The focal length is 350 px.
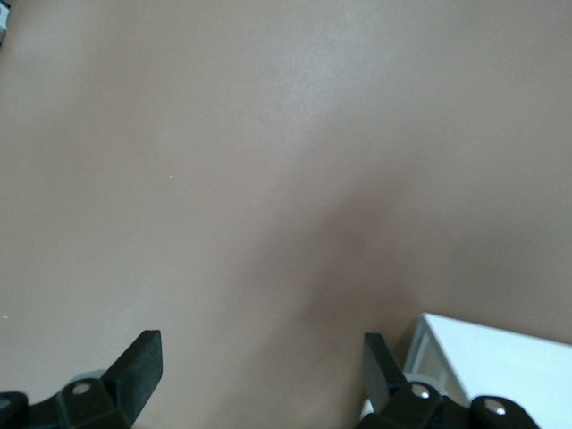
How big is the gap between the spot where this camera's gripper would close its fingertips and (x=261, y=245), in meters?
0.251

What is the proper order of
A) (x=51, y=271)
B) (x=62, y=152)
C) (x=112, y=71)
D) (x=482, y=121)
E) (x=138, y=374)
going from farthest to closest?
(x=51, y=271), (x=62, y=152), (x=112, y=71), (x=482, y=121), (x=138, y=374)

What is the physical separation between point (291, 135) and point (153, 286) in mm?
260

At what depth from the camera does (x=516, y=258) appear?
1.262 ft

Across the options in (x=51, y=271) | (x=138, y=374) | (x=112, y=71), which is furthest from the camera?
(x=51, y=271)

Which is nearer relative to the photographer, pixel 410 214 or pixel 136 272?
pixel 410 214

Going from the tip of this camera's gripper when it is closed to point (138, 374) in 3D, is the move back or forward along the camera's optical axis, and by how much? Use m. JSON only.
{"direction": "back", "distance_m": 0.037}

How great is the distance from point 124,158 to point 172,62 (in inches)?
4.89

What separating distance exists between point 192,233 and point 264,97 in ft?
0.590

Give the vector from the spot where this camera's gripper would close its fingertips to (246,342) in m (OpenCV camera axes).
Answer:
(-0.044, 0.106, 0.286)

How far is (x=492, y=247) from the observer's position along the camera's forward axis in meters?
0.384

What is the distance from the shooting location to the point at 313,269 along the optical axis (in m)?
0.414

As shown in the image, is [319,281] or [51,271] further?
[51,271]

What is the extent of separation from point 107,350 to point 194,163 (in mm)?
297

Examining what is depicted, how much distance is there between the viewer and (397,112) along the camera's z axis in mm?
359

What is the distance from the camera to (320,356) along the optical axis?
44.3 centimetres

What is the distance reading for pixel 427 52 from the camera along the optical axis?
34.2 cm

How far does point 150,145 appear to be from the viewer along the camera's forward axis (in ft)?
1.301

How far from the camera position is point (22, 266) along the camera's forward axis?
1.496 ft

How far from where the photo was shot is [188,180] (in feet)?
1.320

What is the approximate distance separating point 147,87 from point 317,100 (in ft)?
0.617

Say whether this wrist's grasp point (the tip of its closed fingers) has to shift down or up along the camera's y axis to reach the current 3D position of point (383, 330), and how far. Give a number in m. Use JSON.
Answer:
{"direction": "down", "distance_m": 0.081}

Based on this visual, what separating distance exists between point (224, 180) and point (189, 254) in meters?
0.104

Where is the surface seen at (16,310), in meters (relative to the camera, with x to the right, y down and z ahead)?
(-0.377, 0.131, 0.475)

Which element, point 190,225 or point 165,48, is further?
point 190,225

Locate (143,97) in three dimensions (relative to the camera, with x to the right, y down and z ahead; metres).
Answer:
(-0.162, -0.132, 0.384)

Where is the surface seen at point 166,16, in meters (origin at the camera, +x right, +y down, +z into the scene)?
(-0.127, -0.209, 0.359)
